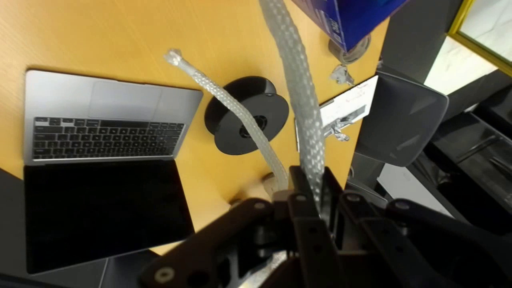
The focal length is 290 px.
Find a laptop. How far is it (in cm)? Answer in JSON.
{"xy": [105, 191], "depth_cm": 60.8}
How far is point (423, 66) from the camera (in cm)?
318.1
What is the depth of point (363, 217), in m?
0.109
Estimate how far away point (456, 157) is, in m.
4.549
